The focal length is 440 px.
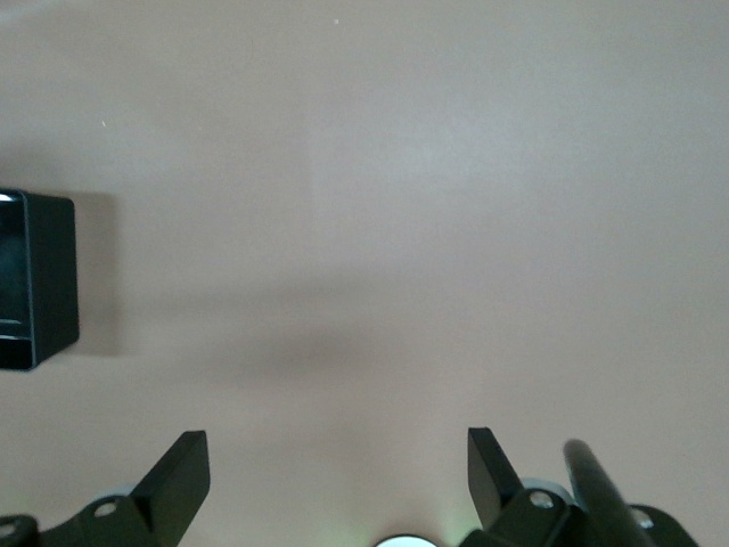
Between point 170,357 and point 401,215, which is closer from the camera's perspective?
point 401,215

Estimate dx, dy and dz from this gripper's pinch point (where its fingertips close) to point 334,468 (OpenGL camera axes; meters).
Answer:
(-0.042, -0.250, -0.538)

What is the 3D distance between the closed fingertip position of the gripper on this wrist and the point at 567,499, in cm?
7.9

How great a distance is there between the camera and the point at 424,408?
2.227 feet

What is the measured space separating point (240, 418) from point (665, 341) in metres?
0.66

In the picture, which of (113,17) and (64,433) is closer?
(113,17)

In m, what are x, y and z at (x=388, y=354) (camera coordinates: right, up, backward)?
(0.033, -0.121, -0.668)

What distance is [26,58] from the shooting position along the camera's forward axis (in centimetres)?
62.1

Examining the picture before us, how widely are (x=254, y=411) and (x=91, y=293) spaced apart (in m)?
0.31

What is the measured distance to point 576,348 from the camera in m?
0.65

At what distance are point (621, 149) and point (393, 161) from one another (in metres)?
0.32

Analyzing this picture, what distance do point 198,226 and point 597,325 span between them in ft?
1.99

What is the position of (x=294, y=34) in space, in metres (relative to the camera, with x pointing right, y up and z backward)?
(-0.100, 0.330, -0.600)

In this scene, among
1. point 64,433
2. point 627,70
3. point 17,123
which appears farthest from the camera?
point 64,433

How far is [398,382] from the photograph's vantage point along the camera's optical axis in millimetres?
674

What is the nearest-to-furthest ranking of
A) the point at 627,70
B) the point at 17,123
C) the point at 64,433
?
the point at 627,70, the point at 17,123, the point at 64,433

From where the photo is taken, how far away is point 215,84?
616 millimetres

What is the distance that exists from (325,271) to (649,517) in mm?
574

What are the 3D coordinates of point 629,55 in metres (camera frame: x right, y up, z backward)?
(0.352, 0.295, -0.586)

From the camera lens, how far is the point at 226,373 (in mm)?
685

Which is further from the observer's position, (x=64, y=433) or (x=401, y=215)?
(x=64, y=433)

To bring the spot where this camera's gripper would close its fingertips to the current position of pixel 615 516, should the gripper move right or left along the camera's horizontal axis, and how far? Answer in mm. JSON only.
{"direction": "right", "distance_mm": 66}

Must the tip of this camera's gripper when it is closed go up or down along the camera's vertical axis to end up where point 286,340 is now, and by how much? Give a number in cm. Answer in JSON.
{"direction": "down", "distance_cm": 3.9}

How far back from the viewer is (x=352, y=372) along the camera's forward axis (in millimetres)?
675

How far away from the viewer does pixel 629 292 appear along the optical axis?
63.7cm

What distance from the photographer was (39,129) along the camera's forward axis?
63.6cm

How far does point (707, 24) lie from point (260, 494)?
3.073 ft
